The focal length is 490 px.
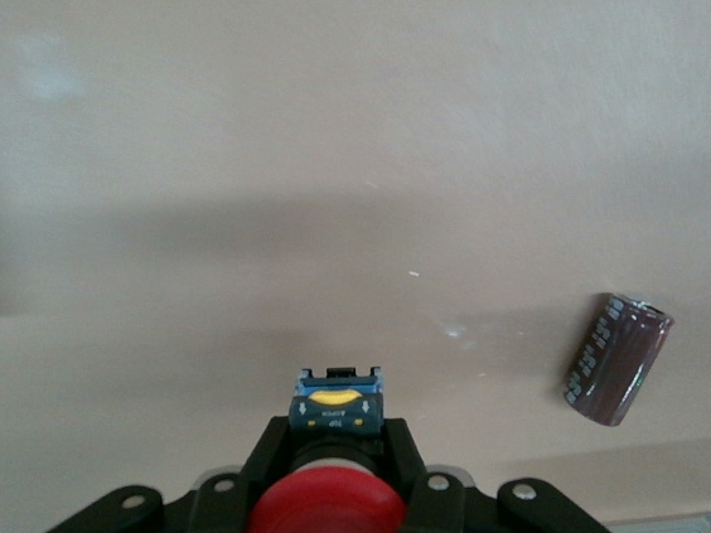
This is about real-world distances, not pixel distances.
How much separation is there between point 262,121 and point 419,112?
0.076m

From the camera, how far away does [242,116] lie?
0.784 feet

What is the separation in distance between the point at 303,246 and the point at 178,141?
0.264 feet

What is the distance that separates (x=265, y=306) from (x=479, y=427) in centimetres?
13.5

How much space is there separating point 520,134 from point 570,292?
8.5 cm

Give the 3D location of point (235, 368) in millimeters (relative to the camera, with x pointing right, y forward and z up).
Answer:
(-66, 271, -56)

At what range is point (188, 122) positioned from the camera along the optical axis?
242 millimetres

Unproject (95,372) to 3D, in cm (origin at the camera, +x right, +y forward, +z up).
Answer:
(-14.6, 27.7, -5.9)

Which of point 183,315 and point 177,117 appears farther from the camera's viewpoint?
point 183,315

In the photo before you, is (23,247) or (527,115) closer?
(527,115)

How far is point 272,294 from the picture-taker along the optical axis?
25.9 centimetres

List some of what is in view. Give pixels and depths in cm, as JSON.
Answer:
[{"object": "red button", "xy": [323, 519], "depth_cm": 10.3}]

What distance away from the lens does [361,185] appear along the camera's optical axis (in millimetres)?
243

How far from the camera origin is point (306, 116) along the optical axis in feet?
0.777

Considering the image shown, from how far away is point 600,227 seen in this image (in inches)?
9.41

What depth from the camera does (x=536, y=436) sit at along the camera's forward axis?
0.268 metres

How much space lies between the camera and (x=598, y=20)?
0.715ft
